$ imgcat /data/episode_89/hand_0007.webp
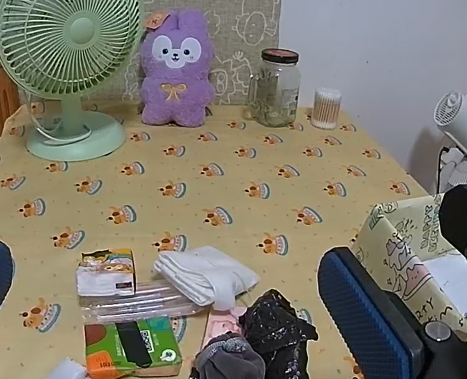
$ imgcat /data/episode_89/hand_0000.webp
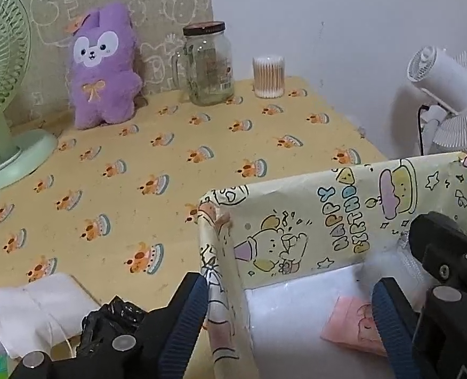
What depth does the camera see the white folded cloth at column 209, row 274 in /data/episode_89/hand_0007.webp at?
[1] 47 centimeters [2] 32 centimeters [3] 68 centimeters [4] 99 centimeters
[2]
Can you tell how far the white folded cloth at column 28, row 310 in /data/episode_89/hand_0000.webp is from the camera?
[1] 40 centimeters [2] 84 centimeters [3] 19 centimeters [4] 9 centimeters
[3]
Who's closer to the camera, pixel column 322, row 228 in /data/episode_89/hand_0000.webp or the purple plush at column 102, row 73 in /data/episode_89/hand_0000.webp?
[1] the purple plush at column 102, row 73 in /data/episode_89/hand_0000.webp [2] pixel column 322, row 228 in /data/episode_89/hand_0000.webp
[2]
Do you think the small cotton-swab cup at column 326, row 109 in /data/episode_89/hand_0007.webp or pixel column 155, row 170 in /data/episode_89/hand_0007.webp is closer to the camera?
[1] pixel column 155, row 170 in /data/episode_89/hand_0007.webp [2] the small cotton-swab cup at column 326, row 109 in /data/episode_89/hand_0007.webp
[1]
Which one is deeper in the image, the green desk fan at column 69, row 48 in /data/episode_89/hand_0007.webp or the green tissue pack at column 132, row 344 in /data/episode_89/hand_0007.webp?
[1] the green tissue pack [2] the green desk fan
[2]
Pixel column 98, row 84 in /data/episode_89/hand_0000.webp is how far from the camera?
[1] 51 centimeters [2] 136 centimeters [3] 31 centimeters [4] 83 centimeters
[1]
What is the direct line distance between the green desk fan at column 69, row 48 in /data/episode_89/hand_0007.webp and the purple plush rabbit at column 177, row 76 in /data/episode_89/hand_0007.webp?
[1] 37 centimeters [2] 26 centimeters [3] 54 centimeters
[2]
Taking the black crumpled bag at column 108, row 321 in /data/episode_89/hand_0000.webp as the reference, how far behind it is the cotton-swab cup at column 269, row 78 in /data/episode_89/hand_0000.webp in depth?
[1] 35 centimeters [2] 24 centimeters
[1]
